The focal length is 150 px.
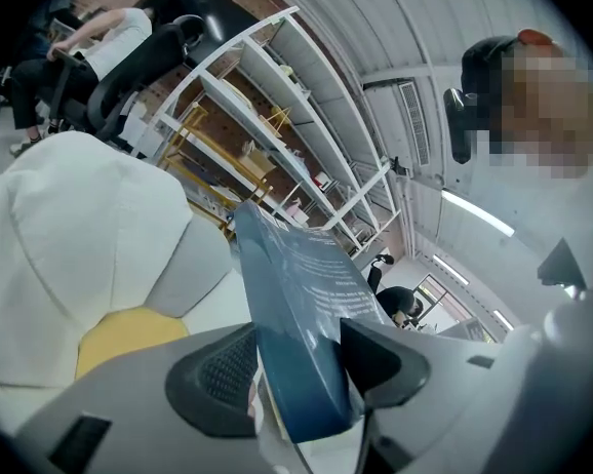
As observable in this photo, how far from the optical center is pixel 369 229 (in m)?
2.88

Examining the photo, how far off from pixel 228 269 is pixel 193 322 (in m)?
0.21

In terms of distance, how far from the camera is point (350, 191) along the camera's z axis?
1.91 meters

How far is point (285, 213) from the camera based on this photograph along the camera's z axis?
156.9 centimetres

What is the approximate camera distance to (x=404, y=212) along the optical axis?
3.15 meters

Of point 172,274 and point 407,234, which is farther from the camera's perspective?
point 407,234

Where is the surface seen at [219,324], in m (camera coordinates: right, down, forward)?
(-0.253, 0.286, 0.433)

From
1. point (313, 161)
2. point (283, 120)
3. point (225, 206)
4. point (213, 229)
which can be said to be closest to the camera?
point (213, 229)

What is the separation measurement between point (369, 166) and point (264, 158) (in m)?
1.48

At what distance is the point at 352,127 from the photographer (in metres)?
1.49

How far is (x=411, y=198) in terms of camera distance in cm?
299.5

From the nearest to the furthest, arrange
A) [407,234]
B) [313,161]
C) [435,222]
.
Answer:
[313,161], [435,222], [407,234]

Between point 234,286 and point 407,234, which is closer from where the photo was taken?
point 234,286

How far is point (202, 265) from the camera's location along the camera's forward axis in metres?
0.43

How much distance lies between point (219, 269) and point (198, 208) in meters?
0.89

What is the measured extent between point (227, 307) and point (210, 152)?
112.0cm

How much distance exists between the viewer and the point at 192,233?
402 millimetres

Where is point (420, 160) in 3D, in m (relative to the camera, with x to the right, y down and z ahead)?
(1.802, -1.135, 1.798)

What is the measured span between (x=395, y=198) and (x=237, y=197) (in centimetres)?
328.3

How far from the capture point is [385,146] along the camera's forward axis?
214.6cm

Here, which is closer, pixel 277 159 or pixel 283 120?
pixel 283 120

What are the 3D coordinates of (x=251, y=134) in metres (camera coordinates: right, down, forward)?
(-0.495, -1.147, 1.533)

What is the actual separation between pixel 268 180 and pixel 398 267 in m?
5.34
